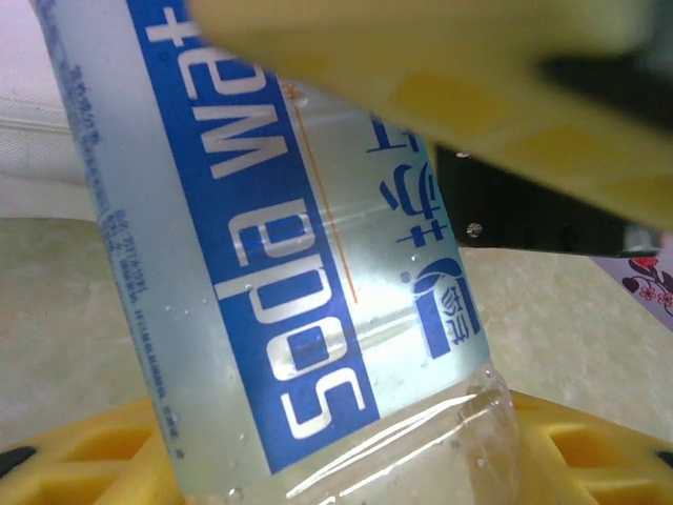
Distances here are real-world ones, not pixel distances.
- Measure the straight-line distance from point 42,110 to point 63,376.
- Roughly 14.9 centimetres
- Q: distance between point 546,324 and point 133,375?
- Roughly 39.3 centimetres
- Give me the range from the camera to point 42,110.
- Roughly 22.8 centimetres
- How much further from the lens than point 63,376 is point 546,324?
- Roughly 20.4 centimetres
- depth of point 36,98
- Roughly 23.0 centimetres
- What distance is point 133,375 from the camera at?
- Roughly 24.6 centimetres
